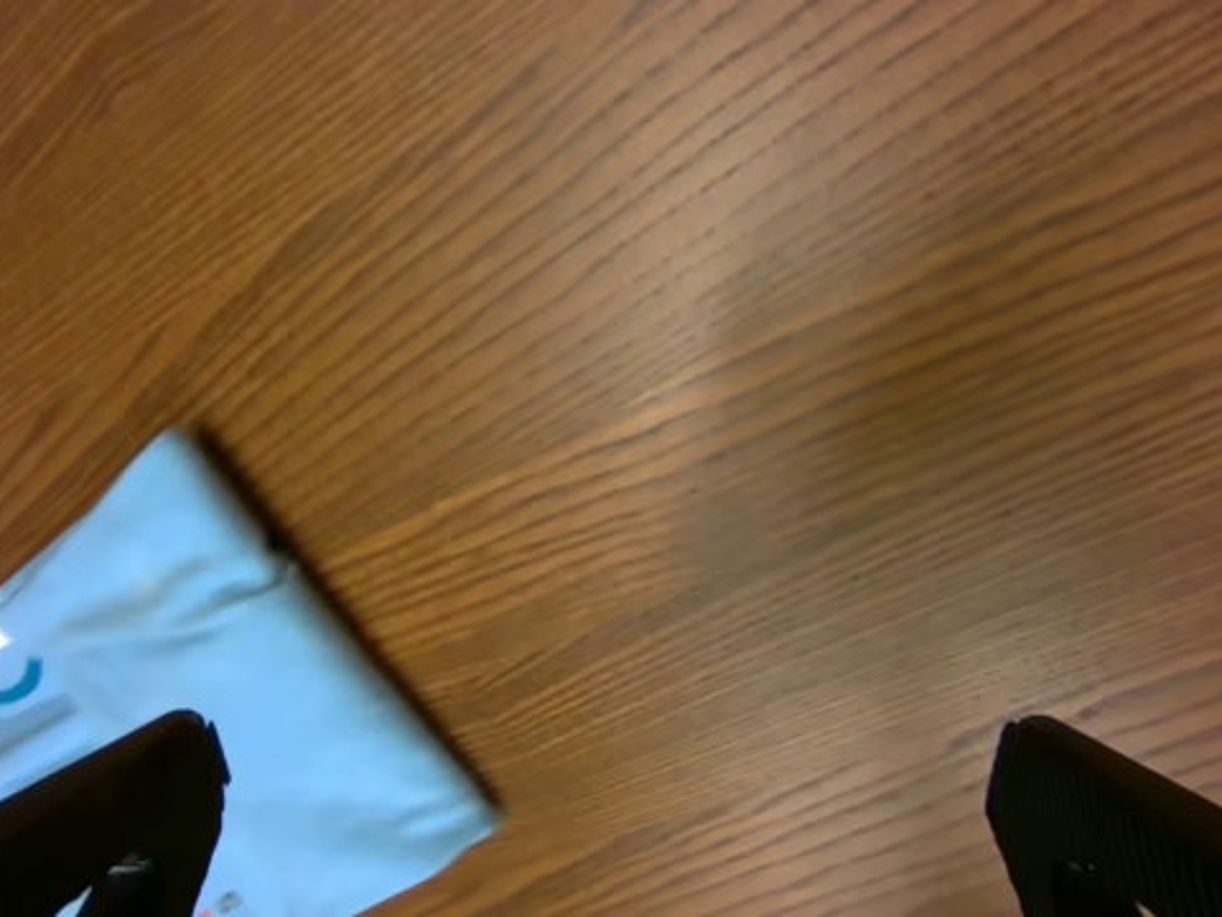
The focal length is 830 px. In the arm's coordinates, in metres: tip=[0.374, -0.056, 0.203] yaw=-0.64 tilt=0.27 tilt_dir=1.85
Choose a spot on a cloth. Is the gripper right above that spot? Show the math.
Cloth: pixel (159, 620)
Going straight down, the gripper lands at: (737, 403)
Gap right in the image ≈ -0.250 m
Gap up in the image ≈ -0.111 m
Image right, in the arm's axes = (cos(yaw), sin(yaw)) = (cos(-0.64), sin(-0.64)) = (0.802, -0.597)
Image up, in the arm's axes = (-sin(yaw), cos(yaw)) = (0.597, 0.802)
Move = gap right × image right + gap up × image up = -0.250 × (0.802, -0.597) + (-0.111) × (0.597, 0.802) = (-0.267, 0.060) m
Target = tip + move = (0.374, -0.056) + (-0.267, 0.060) = (0.107, 0.004) m
Distance to move = √((-0.267)² + 0.060²) = 0.274 m
Lined up (within 0.02 m)? 0.274 ≥ 0.02, so no
